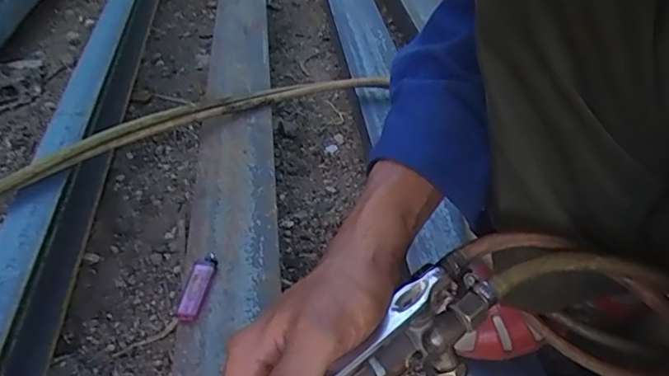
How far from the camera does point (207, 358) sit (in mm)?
478

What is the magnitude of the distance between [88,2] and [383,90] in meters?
0.89

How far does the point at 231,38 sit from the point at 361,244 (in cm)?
76.8

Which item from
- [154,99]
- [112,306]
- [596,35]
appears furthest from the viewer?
[154,99]

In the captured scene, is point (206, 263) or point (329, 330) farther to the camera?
point (206, 263)

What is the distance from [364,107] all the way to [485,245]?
1.703ft

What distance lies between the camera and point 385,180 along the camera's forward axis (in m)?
0.31

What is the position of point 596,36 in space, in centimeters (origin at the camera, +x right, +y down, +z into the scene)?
(11.2, -6.4, 22.8)

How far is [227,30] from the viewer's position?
98.6 cm

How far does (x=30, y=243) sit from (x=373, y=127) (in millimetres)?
466

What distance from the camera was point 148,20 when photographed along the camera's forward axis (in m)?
1.12

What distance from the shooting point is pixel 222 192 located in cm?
64.3

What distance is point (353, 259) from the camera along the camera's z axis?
27.8 cm

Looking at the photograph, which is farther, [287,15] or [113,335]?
[287,15]

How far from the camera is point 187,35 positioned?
3.839 feet

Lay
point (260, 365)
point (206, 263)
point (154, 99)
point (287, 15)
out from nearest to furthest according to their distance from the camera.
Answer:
point (260, 365)
point (206, 263)
point (154, 99)
point (287, 15)

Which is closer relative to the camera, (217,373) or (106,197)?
(217,373)

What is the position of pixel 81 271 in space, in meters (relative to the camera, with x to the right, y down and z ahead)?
(-0.307, 0.102, 0.651)

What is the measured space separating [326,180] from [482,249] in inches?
19.07

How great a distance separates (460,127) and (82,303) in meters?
0.50

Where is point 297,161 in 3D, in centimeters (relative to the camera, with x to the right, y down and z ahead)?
(-5.9, -4.2, 83.9)

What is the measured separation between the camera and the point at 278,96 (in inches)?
31.67

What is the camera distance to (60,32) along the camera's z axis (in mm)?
1161
